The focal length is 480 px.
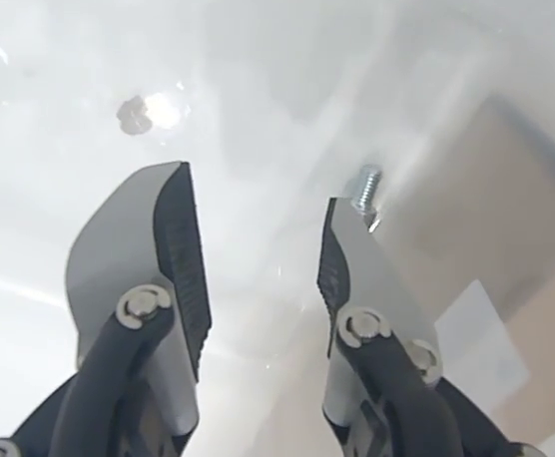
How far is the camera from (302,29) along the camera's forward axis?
13.5 centimetres

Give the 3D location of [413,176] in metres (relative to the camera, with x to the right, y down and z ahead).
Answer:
(0.046, -0.018, 0.164)

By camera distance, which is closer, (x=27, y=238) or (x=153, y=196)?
(x=153, y=196)

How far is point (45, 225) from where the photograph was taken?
173 millimetres

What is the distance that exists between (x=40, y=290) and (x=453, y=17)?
18.0 centimetres

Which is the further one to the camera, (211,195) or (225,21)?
(211,195)

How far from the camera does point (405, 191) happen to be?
0.549 ft

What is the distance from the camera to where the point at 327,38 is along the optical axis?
0.14 m

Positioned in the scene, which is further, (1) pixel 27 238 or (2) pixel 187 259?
(1) pixel 27 238

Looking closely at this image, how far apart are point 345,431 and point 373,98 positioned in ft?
0.32

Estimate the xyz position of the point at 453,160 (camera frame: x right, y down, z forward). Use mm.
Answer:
(57, -22, 159)

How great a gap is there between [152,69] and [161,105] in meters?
0.01

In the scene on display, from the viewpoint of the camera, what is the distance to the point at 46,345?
0.21m

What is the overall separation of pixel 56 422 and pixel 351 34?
0.12 metres

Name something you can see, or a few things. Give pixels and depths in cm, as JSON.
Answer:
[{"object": "small threaded bolt", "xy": [364, 180], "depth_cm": 16.4}]

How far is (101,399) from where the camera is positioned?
7.4 cm

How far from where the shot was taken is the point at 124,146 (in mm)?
154

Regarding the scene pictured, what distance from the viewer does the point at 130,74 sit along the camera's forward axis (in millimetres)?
140
